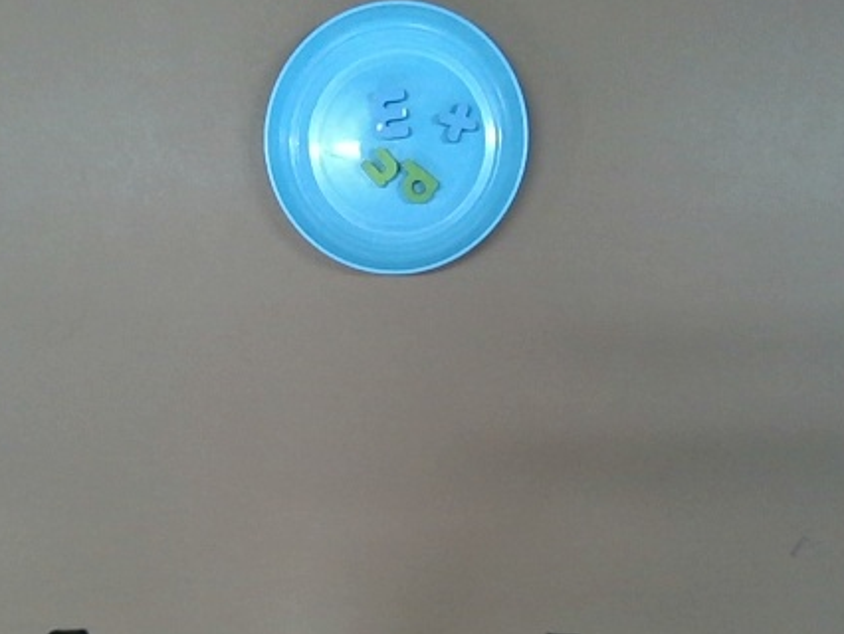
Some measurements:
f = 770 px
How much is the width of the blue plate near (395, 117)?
19.8 centimetres
